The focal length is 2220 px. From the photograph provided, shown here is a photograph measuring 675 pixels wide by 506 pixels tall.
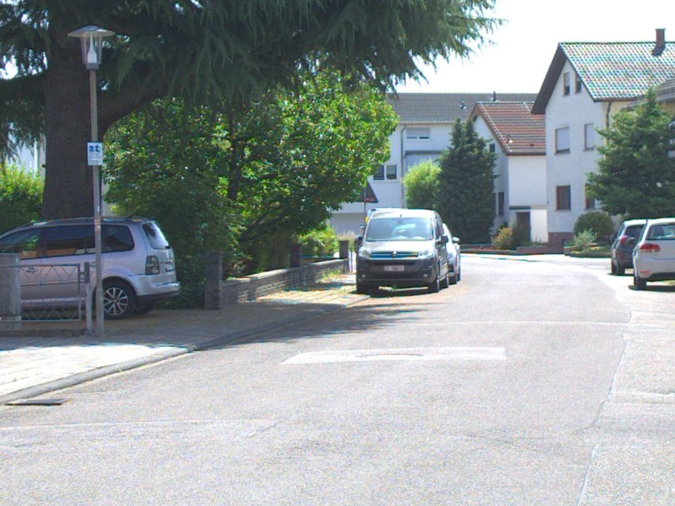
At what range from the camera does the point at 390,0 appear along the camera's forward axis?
34009 mm

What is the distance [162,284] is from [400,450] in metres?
21.4

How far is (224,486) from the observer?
12.6 metres

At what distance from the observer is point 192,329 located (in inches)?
1245

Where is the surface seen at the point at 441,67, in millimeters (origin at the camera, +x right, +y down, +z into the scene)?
(1982, -3512, 42381)

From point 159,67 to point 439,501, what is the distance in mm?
28849

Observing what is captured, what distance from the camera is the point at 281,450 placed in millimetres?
14458

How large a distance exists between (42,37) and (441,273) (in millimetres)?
14754

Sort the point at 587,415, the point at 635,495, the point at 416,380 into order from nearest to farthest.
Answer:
1. the point at 635,495
2. the point at 587,415
3. the point at 416,380

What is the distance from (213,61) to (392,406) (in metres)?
17.3

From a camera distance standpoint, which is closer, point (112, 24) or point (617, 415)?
point (617, 415)

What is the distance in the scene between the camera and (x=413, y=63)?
3598 cm

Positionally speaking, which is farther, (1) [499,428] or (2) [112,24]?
(2) [112,24]

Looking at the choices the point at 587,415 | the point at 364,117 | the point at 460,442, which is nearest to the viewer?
the point at 460,442

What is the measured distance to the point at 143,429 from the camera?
54.0 feet

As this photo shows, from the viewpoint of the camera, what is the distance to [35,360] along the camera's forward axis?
2470 centimetres

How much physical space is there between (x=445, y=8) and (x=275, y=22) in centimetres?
280

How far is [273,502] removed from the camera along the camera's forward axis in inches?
470

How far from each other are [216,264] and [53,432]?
24.8 m

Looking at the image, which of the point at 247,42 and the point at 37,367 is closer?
the point at 37,367

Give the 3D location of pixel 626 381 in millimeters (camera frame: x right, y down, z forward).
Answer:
(2691, 1188, 20691)

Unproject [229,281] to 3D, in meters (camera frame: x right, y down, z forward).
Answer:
(-1.87, 0.50, 38.44)

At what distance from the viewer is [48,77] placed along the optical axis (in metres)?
41.7
